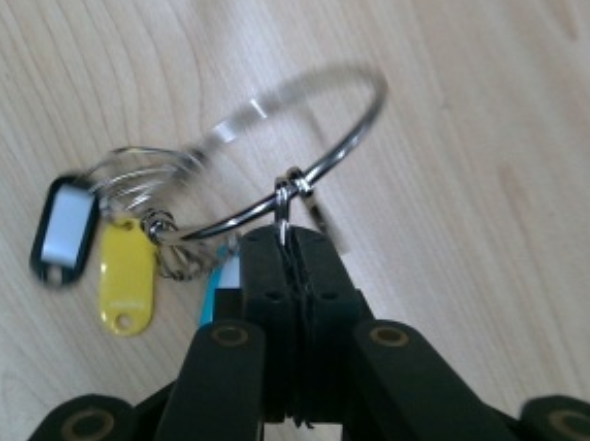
- Set the gripper width for the yellow tag: how wide is it?
- 20 millimeters
- I need the length of the yellow tag.
[a] 27 millimeters
[b] 46 millimeters
[c] 16 millimeters
[d] 9 millimeters
- b
